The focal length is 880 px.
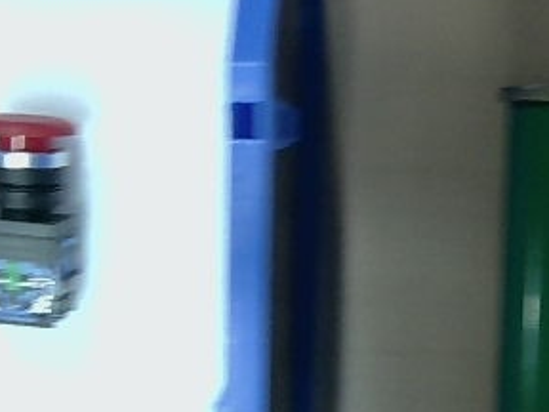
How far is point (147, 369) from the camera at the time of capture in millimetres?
361

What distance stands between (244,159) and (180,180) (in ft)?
0.382

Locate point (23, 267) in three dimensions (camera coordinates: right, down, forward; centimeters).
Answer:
(-9.3, 2.3, 33.2)

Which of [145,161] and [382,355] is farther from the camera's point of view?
[382,355]

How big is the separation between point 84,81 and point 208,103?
0.050m

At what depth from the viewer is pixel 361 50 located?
0.375 meters

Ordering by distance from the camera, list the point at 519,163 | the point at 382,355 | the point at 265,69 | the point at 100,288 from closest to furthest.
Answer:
the point at 265,69, the point at 519,163, the point at 100,288, the point at 382,355

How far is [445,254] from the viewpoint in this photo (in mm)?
379

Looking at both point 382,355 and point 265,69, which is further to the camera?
point 382,355

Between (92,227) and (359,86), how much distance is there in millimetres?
126

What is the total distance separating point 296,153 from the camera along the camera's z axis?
38.1 cm

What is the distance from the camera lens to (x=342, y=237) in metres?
0.382

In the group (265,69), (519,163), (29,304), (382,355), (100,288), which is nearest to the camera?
(265,69)

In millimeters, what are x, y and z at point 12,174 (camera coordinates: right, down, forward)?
(-96, -12, 329)

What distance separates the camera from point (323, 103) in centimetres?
37.8

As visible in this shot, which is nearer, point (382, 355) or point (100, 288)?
point (100, 288)

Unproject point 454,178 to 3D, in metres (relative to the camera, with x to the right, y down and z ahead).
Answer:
(0.077, -0.012, 0.375)

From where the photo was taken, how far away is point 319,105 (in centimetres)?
37.9

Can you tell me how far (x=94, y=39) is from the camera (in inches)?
13.86

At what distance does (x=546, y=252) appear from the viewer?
31.0 centimetres

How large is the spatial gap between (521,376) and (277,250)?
0.394 feet

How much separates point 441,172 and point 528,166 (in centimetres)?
7.1

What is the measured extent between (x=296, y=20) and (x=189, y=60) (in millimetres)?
55
